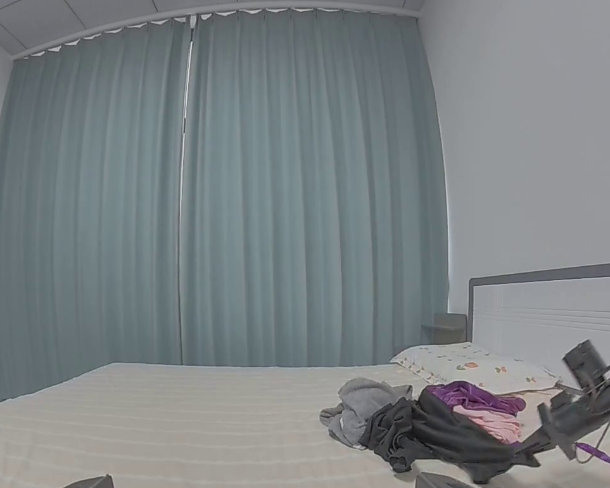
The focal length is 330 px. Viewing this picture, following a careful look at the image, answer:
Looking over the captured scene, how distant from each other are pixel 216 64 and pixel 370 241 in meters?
1.604

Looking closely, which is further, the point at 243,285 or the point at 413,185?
the point at 413,185

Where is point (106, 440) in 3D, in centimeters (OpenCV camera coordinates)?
(-46.0, 43.8, 57.9)

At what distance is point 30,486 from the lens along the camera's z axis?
13.59 inches

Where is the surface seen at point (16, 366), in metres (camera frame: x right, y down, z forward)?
(-2.095, 0.784, 1.716)

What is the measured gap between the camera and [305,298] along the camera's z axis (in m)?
1.956

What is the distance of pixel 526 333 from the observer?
122.5 cm

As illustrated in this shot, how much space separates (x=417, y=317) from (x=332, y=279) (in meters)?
0.602

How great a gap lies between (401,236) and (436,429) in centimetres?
156.4

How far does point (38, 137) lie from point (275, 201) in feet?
6.164

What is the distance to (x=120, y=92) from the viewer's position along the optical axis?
2108mm

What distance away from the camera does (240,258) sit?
196.6 centimetres

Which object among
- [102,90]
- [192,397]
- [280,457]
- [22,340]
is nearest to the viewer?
[280,457]

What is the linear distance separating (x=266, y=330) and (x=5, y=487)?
1618mm

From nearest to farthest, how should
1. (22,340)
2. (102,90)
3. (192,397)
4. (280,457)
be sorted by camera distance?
(280,457)
(192,397)
(22,340)
(102,90)

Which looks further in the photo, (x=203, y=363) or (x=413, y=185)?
(x=413, y=185)

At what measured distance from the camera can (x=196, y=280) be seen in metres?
1.921

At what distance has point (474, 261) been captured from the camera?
177.0cm

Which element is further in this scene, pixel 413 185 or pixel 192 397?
pixel 413 185

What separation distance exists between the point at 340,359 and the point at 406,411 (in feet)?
4.203

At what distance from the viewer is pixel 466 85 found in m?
1.834

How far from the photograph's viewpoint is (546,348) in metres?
1.095

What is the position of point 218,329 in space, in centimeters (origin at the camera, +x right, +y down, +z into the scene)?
(-52.2, 50.7, 188.3)
